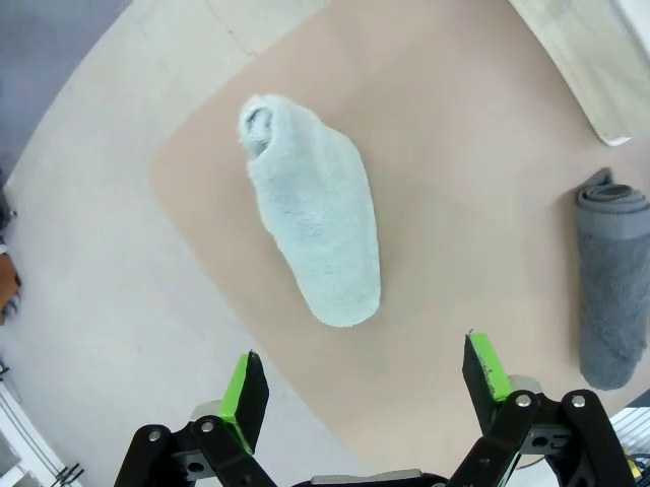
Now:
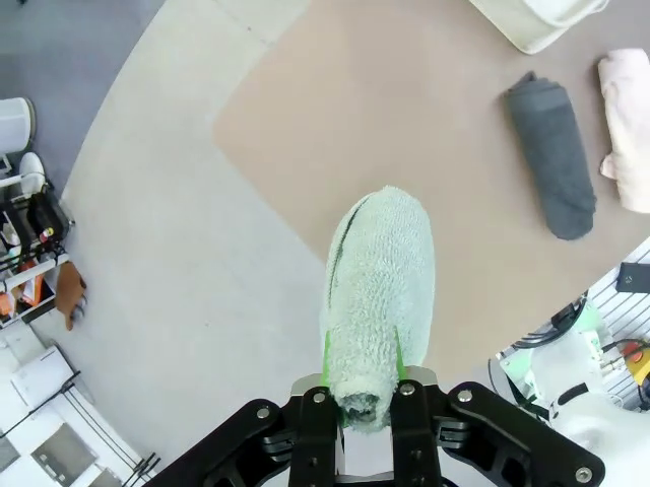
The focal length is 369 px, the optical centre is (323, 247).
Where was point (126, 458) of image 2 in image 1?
[49, 464]
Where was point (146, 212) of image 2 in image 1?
[89, 217]
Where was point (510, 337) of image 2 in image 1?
hidden
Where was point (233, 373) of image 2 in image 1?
[163, 403]
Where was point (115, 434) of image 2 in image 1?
[40, 438]
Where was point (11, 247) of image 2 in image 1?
out of view
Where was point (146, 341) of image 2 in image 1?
[76, 353]
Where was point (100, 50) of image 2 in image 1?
[70, 28]
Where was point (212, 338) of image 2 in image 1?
[145, 364]
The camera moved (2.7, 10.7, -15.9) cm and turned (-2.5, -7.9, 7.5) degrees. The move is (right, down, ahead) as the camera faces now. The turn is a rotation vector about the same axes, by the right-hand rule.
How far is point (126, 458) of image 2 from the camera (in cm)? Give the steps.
Same point in image 1: (49, 464)
Lens distortion: too large to triangulate
Depth by eye ≈ 273.8 cm
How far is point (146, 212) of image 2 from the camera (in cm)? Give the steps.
Same point in image 1: (89, 217)
Lens distortion: too large to triangulate
Depth by eye ≈ 178.1 cm
